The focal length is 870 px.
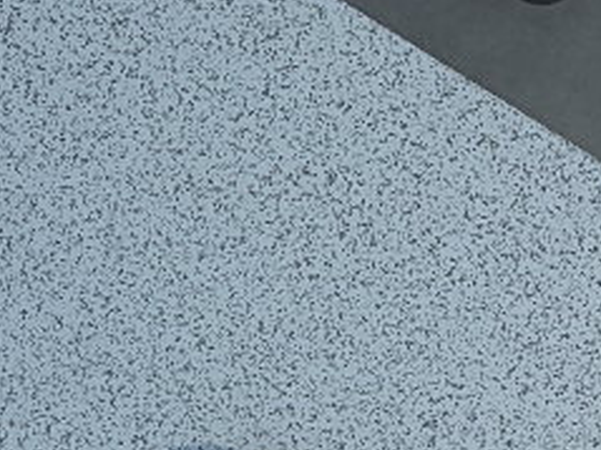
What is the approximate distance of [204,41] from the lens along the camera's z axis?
308 millimetres

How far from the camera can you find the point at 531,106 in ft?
3.03

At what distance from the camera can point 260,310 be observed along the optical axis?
1.024ft

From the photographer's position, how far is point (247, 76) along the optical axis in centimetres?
30.8

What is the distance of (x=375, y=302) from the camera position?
0.31 meters

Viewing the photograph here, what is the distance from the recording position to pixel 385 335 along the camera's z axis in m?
0.31

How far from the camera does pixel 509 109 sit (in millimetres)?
304
